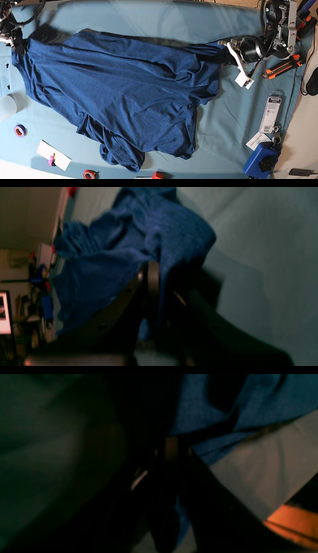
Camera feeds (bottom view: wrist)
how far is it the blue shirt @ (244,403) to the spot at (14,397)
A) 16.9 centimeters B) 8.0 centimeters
A

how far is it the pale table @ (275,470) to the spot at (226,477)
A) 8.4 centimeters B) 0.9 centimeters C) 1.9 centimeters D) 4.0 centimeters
A

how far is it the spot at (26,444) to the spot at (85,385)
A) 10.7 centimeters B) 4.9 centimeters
B

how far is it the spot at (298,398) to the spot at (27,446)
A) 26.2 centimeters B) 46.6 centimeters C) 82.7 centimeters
A

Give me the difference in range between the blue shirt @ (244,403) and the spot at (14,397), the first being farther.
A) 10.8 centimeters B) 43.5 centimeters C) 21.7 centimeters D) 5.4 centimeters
D

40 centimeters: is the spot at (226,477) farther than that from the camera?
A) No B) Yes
A

